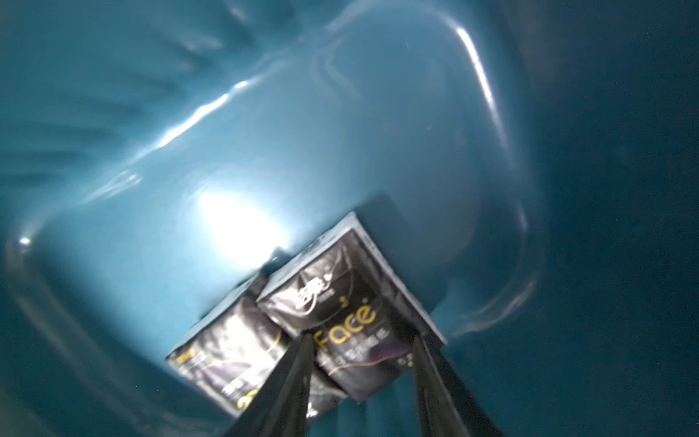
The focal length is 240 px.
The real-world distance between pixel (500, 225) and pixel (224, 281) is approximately 5 inches.
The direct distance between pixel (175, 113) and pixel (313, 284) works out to 3 inches.
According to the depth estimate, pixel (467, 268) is 5 inches from the camera.
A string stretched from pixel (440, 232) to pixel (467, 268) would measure 1 inch.
